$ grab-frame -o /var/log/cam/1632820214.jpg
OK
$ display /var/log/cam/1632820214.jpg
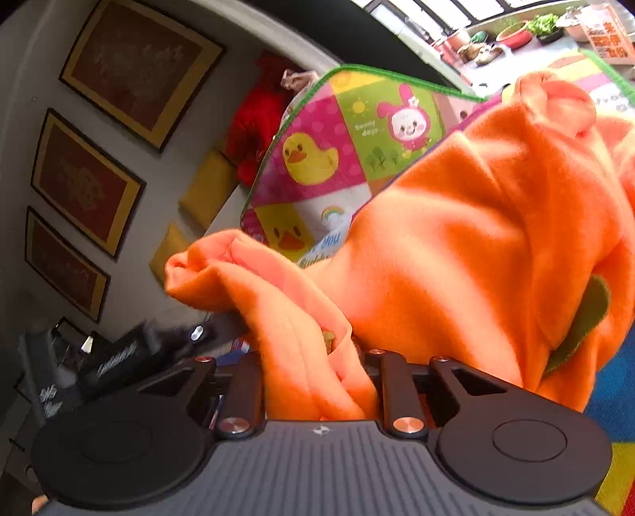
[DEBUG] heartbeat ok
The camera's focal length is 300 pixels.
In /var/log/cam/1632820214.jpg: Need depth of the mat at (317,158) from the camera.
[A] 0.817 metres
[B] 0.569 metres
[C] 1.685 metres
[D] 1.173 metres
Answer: [B] 0.569 metres
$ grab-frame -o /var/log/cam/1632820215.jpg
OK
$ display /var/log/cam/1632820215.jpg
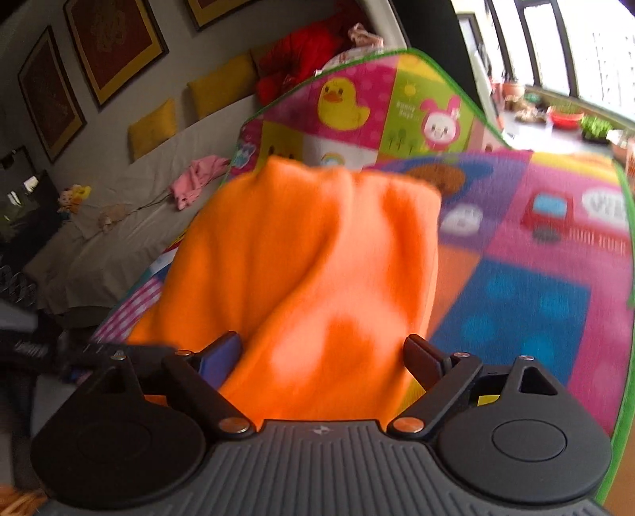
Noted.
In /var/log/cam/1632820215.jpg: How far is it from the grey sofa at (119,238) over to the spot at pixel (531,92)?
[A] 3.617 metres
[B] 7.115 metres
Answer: [A] 3.617 metres
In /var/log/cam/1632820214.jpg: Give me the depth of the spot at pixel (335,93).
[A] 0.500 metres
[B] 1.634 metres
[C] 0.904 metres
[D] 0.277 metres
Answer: [A] 0.500 metres
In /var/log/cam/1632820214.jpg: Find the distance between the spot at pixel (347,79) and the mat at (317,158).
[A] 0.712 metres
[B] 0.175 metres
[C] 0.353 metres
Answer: [B] 0.175 metres
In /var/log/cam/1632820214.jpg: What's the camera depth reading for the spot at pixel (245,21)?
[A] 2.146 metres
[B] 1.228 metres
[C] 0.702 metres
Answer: [C] 0.702 metres
